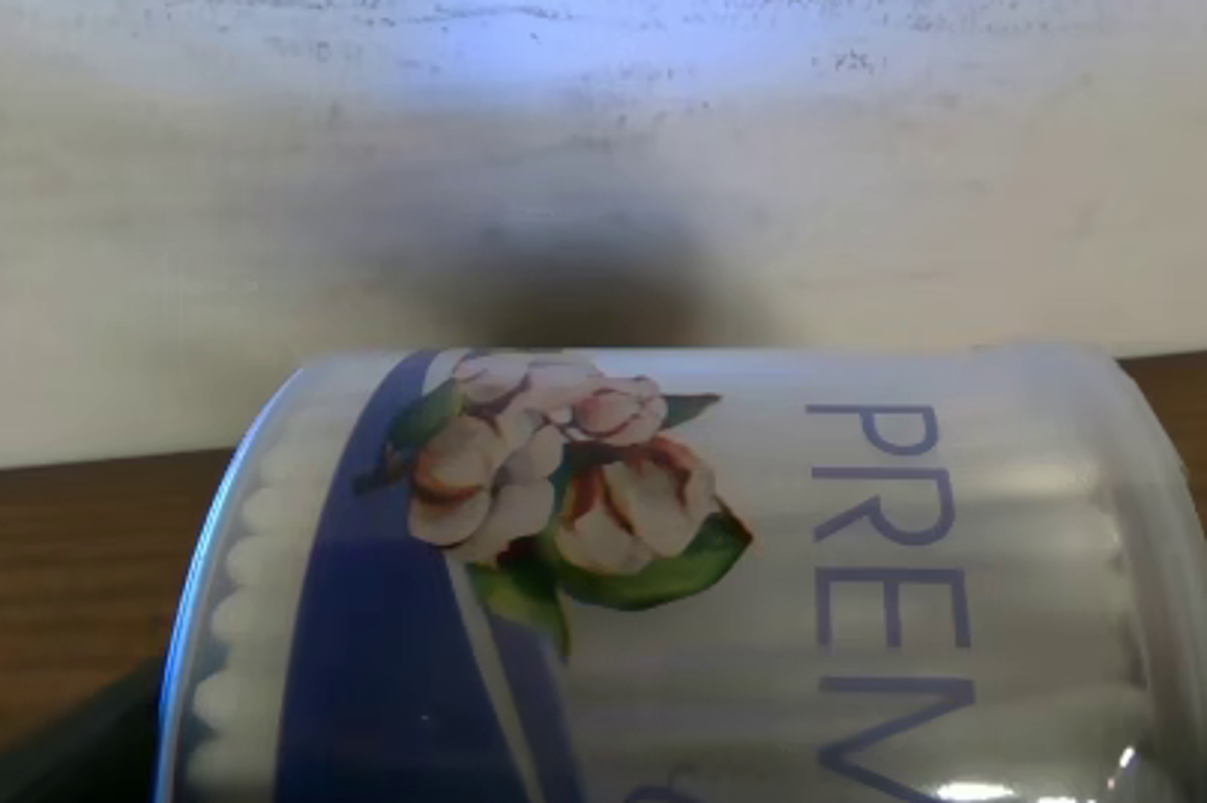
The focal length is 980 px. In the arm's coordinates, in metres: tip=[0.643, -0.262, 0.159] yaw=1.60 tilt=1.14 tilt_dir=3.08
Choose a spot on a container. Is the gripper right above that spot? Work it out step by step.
Container: at (651, 612)
Going straight down, the gripper lands at: (665, 678)
Gap right in the image: about -0.005 m
Gap up in the image: about -0.003 m
Image right, in the arm's axes = (cos(yaw), sin(yaw)) = (cos(1.60), sin(1.60)) = (-0.029, 1.000)
Image up, in the arm's axes = (-sin(yaw), cos(yaw)) = (-1.000, -0.029)
Move = gap right * image right + gap up * image up = -0.005 * (-0.029, 1.000) + (-0.003) * (-1.000, -0.029) = (0.003, -0.005) m
Target = tip + move = (0.643, -0.262) + (0.003, -0.005) = (0.646, -0.267) m
Length of the move = sqrt(0.003^2 + (-0.005)^2) = 0.006 m
Lined up (within 0.02 m)? 0.006 < 0.02, so yes
